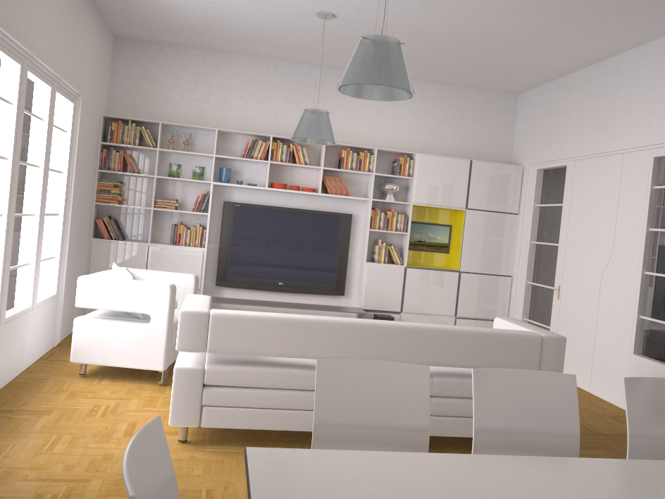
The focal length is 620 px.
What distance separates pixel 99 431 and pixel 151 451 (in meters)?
2.78

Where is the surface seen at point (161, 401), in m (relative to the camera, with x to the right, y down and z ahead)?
(-1.30, 1.15, 4.79)

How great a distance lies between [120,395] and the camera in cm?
484

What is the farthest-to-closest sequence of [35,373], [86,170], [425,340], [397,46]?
[86,170], [35,373], [425,340], [397,46]

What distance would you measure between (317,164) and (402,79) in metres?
4.67

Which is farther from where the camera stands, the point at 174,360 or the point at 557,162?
the point at 557,162

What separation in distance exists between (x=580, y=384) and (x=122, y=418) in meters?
4.67

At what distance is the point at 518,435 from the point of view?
2611 mm

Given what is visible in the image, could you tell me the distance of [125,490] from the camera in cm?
325

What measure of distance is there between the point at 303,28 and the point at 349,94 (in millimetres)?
3164

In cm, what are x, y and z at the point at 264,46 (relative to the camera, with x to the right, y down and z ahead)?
(-81, -243, 741)

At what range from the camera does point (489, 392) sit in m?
2.62

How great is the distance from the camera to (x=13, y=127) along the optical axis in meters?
4.44

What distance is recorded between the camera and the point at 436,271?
8.13m

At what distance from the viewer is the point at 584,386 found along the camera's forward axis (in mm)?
6548

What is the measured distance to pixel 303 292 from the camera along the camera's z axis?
8.08 metres

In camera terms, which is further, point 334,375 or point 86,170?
point 86,170

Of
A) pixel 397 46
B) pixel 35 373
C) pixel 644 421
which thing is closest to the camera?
pixel 644 421

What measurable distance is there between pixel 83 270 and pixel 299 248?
2588mm

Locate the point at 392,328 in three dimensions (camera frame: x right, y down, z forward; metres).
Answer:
(0.39, 0.52, 4.10)

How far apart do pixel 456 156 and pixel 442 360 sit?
4859mm

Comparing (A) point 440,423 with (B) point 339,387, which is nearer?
(B) point 339,387

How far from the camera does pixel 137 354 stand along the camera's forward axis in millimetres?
5144
